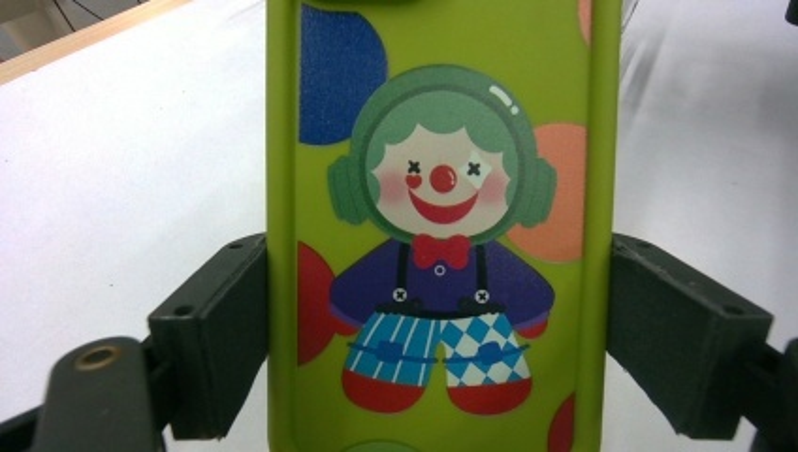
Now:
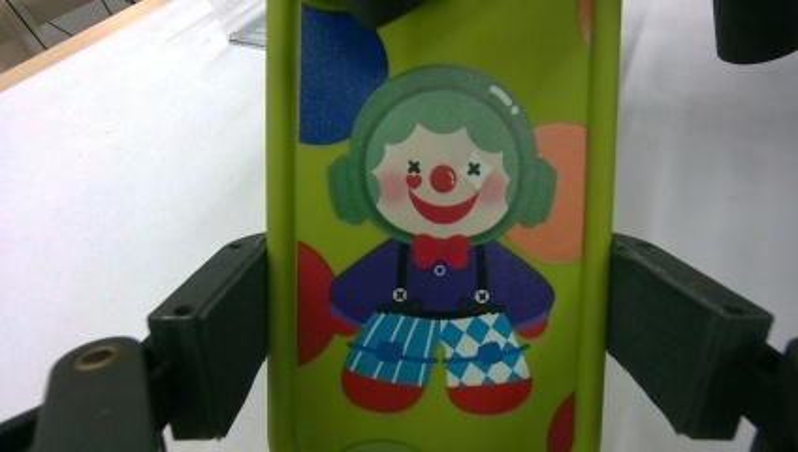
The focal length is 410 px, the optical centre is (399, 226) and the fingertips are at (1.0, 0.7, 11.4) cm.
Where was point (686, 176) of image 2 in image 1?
[687, 167]
